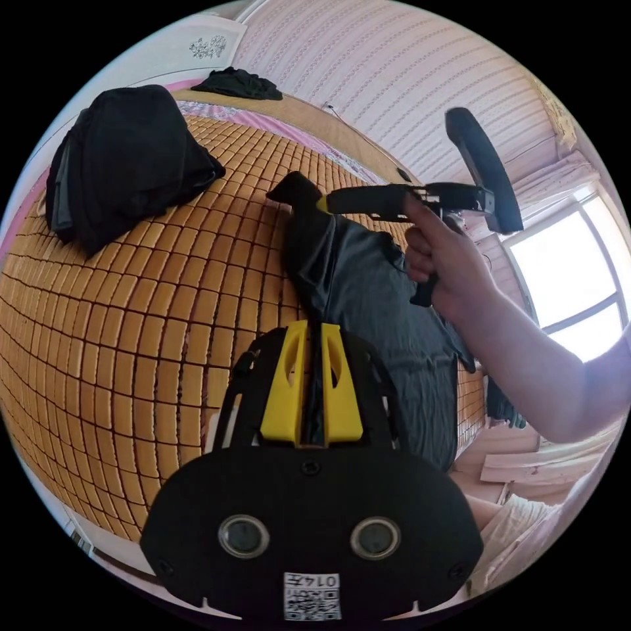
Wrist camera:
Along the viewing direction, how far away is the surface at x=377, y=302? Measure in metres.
0.34

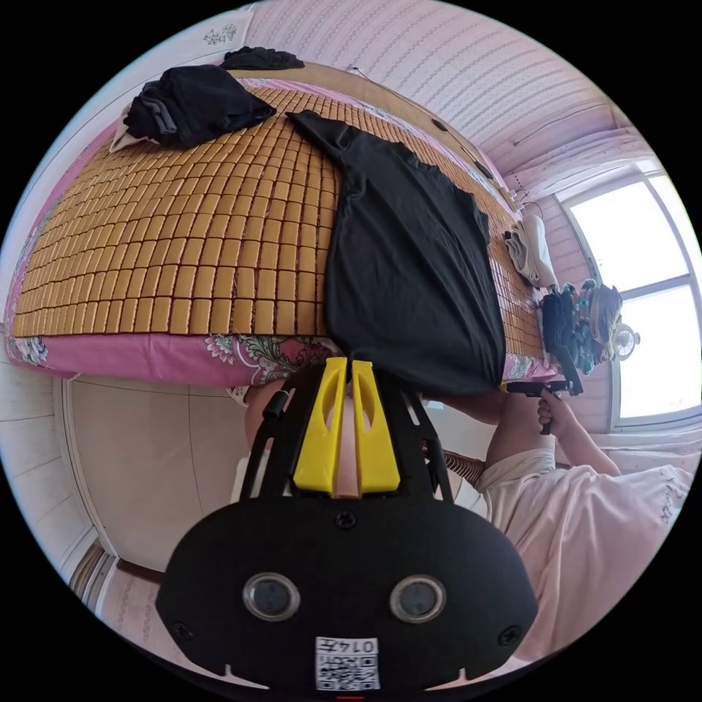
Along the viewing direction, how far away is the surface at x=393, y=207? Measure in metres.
0.35

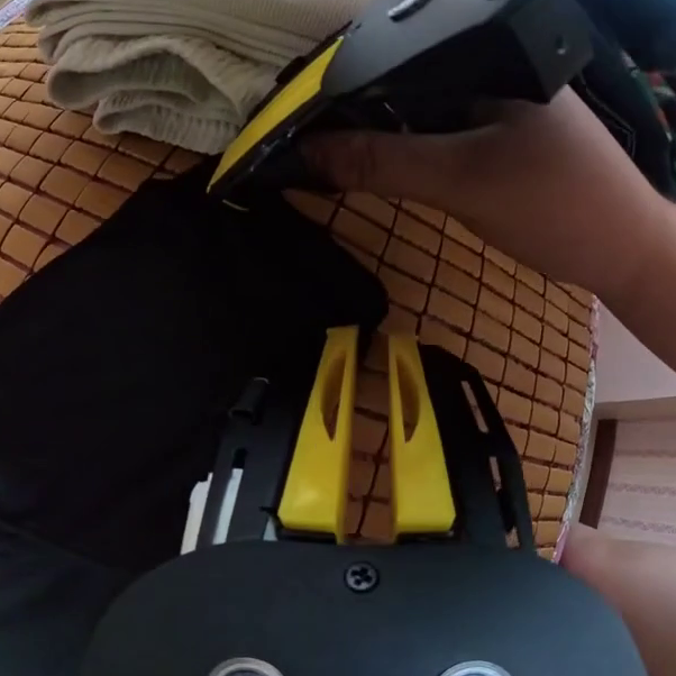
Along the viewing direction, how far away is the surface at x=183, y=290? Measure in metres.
0.15

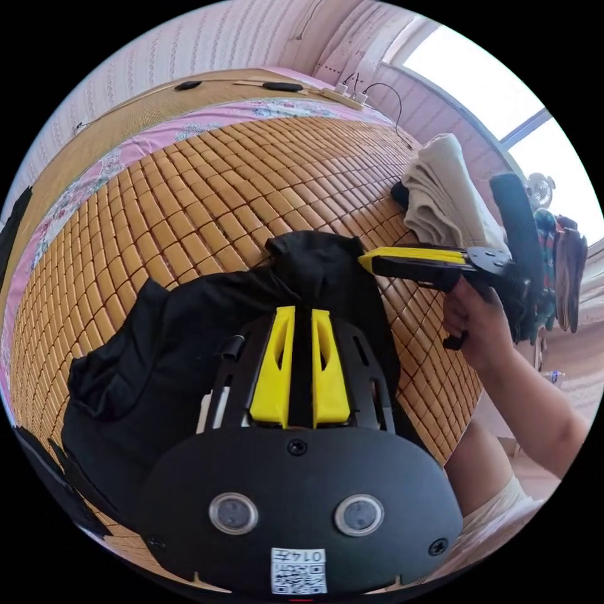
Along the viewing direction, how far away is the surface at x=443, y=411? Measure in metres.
0.22

